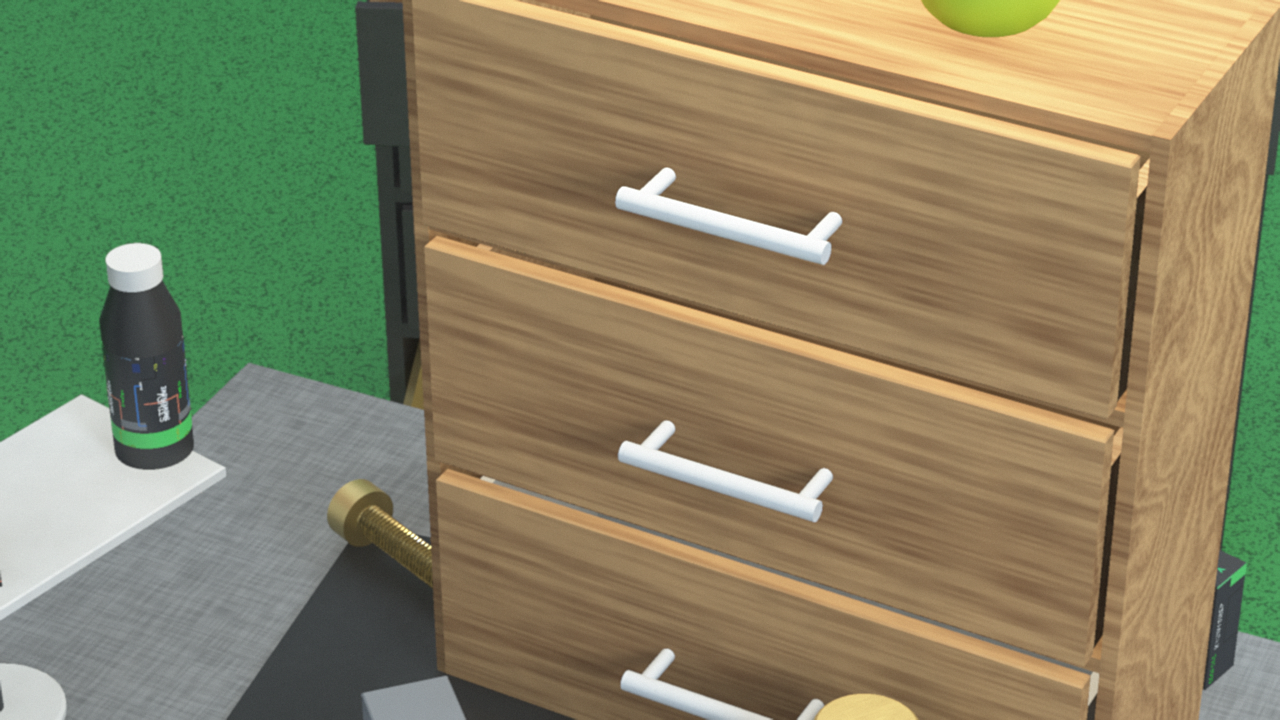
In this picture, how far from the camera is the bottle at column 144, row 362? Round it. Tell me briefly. The camera is 6 feet from the bottle at column 144, row 362.
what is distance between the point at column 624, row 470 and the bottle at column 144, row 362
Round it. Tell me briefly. Just about 1 foot.
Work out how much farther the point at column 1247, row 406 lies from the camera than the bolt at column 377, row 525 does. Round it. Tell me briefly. It's 4 feet farther away.
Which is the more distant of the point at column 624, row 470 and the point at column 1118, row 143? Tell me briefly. The point at column 624, row 470 is the more distant one.
